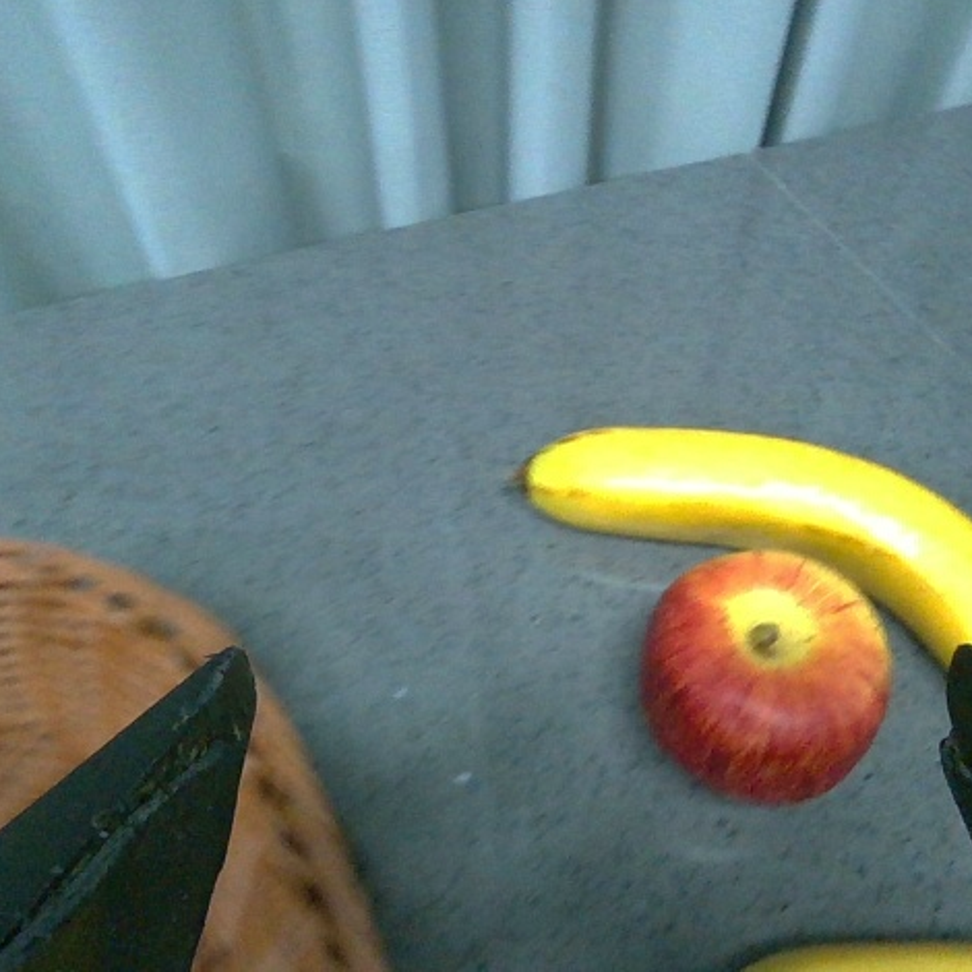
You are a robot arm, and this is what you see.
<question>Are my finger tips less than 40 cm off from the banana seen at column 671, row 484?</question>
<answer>yes</answer>
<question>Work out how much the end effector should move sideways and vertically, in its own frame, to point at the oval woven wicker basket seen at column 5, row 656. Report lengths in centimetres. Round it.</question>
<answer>Move 15 cm left and 9 cm down.</answer>
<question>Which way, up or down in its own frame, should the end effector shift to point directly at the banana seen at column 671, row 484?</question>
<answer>Move down.</answer>
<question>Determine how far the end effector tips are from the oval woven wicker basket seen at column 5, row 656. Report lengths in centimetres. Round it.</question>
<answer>21 cm in a straight line.</answer>
